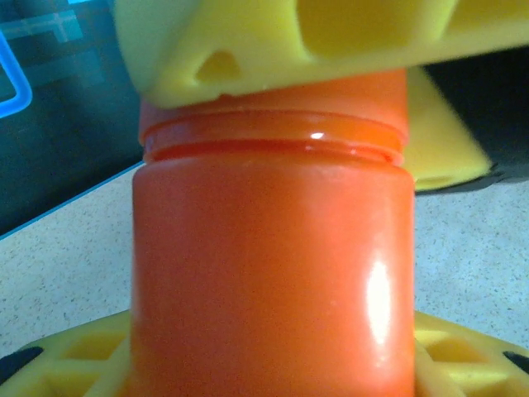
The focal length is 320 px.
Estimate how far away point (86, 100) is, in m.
0.48
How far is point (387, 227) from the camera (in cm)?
5.0
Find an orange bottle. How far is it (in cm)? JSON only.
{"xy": [273, 289], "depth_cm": 4.5}
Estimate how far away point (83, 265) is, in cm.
40.6
